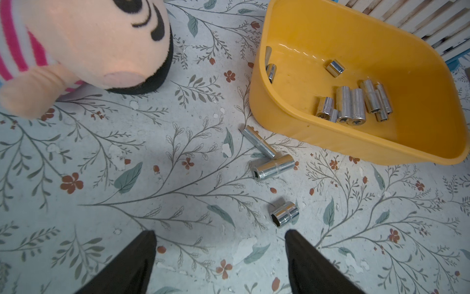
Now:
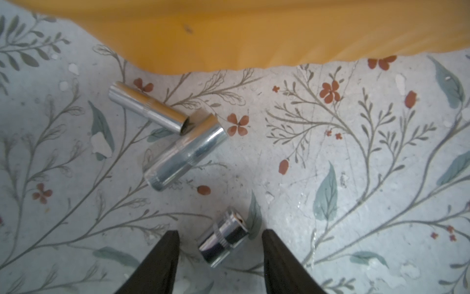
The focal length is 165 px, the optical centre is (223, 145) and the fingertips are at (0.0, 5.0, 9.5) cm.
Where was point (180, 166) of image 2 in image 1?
[274, 172]
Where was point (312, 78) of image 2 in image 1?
[326, 156]
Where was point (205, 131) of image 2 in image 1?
[285, 161]
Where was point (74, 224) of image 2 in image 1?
[200, 186]
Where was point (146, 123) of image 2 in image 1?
[252, 148]
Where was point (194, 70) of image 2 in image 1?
[280, 133]
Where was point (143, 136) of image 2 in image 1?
[249, 153]
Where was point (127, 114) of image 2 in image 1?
[243, 140]
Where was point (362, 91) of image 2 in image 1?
[346, 169]
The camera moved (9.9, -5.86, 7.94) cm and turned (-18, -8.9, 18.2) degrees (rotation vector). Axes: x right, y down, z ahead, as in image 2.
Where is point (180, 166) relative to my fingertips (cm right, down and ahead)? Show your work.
Same point in image 1: (274, 172)
Lens distortion: small
Without the rotation = (274, 172) rotated by (18, 8.9, -18.2) degrees = (302, 97)
Shift in x = 302 - 180 = 122 px
Pixels from centre = 302 - 223 = 79 px
Depth = (focal length * move right - pixels from centre * move ahead) / shift = (165 * 9.9 - 79 * 7.94) / 122 = (1633.5 - 627.26) / 122 = 1006.24 / 122 = 8.2 cm
Right of the camera = (x - centre x) * depth / focal length = (180 - 223) * 8.2 / 165 = -2.1 cm
Down from the camera = (y - centre y) * depth / focal length = (166 - 145) * 8.2 / 165 = 1.0 cm
Offset = (right, down, depth) - fingertips = (-2.1, 1.0, 8.2) - (0.0, 5.0, 9.5) = (-2.1, -4.0, -1.3) cm
Between the fingers? no
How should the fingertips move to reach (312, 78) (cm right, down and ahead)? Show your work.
Same point in image 1: (326, 156)
Lens distortion: small
Without the rotation = (326, 156) rotated by (18, 8.9, -18.2) degrees = (363, 57)
Shift in x = 363 - 312 = 51 px
Pixels from centre = 363 - 223 = 140 px
Depth = (focal length * move right - pixels from centre * move ahead) / shift = (165 * 9.9 - 140 * 7.94) / 51 = (1633.5 - 1111.6) / 51 = 521.9 / 51 = 10.2 cm
Right of the camera ~ 5.5 cm
Down from the camera ~ -3.9 cm
Offset = (right, down, depth) - fingertips = (5.5, -3.9, 10.2) - (0.0, 5.0, 9.5) = (5.5, -8.9, 0.7) cm
Between the fingers? no
